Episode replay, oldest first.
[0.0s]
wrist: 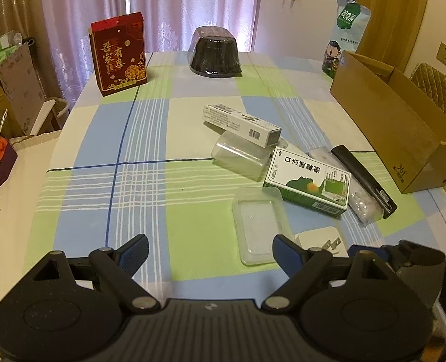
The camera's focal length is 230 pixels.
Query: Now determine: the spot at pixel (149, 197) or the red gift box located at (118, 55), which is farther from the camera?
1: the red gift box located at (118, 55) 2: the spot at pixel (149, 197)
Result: 1: the red gift box located at (118, 55)
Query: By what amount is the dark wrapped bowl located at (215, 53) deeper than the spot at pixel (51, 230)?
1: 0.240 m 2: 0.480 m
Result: 1: 0.240 m
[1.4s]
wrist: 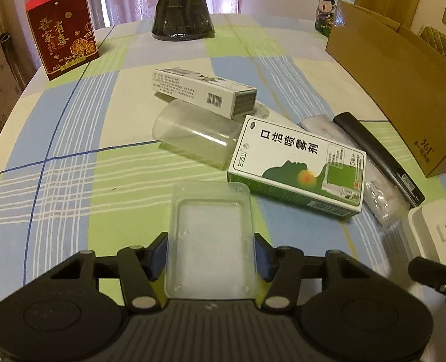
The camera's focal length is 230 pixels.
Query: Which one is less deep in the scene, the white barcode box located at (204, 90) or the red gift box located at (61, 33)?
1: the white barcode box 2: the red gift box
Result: 1: the white barcode box
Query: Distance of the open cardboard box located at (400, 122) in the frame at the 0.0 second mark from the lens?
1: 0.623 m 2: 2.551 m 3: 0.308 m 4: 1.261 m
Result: 3: 0.308 m
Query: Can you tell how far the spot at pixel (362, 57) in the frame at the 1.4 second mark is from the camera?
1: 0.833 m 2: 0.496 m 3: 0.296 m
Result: 3: 0.296 m
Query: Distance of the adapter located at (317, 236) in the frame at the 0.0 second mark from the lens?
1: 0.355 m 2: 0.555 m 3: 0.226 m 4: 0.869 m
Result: 3: 0.226 m
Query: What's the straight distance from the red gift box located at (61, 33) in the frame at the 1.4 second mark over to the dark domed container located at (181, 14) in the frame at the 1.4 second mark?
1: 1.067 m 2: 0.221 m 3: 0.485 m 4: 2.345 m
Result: 2: 0.221 m
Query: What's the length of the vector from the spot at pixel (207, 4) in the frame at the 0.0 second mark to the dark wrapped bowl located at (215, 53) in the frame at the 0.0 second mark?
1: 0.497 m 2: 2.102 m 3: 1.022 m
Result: 3: 1.022 m
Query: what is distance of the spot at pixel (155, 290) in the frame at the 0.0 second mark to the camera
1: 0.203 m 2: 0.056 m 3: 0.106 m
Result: 1: 0.203 m
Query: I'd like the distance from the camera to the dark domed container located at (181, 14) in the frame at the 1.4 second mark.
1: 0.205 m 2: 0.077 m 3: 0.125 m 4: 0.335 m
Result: 4: 0.335 m
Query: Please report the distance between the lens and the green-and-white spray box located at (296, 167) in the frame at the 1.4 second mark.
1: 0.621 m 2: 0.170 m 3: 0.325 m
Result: 2: 0.170 m
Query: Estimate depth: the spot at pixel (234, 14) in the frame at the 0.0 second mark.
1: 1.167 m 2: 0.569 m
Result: 1: 1.167 m
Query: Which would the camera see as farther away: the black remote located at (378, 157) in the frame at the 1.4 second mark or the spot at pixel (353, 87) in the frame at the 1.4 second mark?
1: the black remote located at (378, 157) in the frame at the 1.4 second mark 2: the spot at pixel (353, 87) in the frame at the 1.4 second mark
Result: 2: the spot at pixel (353, 87) in the frame at the 1.4 second mark
